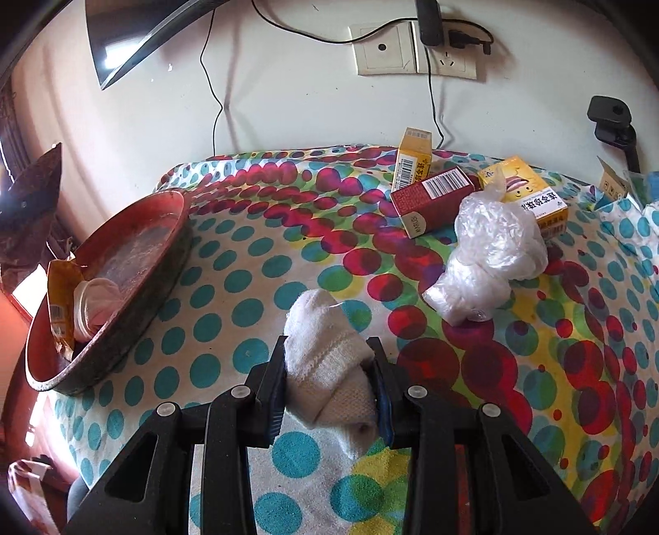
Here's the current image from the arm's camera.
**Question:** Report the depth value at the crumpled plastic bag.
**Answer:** 0.104 m.

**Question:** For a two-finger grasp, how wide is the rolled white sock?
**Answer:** 0.029 m.

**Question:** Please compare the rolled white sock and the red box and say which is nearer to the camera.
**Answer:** The rolled white sock.

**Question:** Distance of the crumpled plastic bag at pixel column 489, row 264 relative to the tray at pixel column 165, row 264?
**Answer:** 0.229 m.

